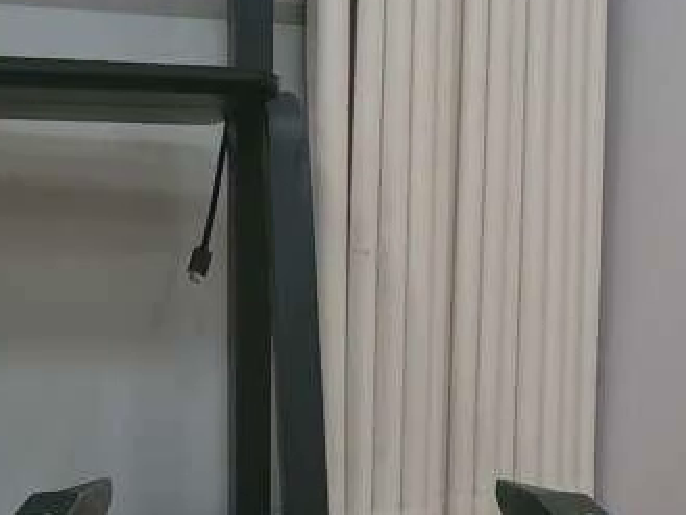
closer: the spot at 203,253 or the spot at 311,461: the spot at 311,461
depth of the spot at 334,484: 915 mm
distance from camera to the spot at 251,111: 780 mm
